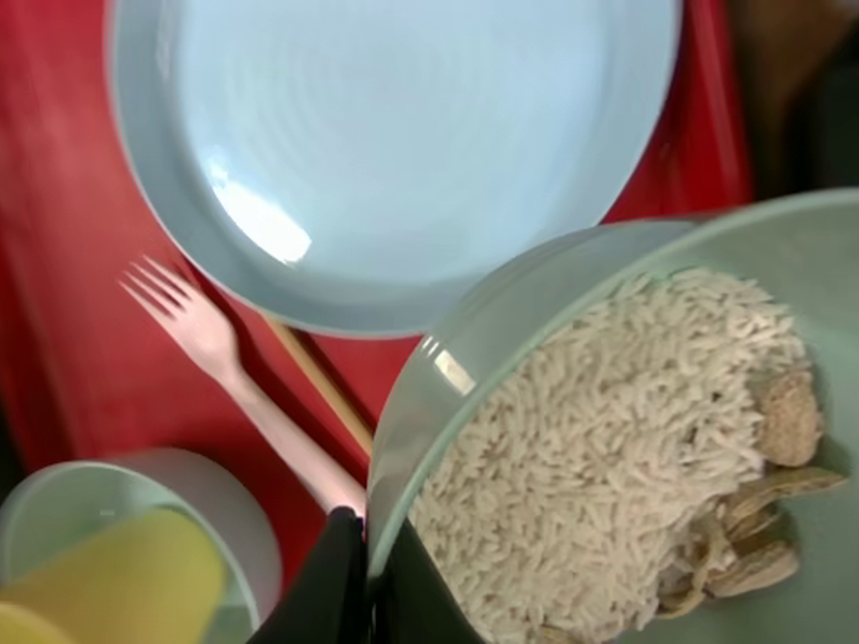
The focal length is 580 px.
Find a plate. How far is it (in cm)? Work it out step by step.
Position in the image: (374, 142)
Edge pixels: (133, 168), (632, 168)
Span in the image = 632 − 133 = 499 px
Physical span ≈ 17.0 cm
Distance from the camera = focal length × physical span / span in the image = 580 × 17.0 / 499 = 19.8 cm
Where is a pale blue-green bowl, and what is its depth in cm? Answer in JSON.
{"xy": [840, 249], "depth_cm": 9.8}
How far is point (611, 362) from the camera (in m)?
0.12
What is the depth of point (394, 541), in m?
0.08
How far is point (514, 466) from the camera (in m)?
0.12
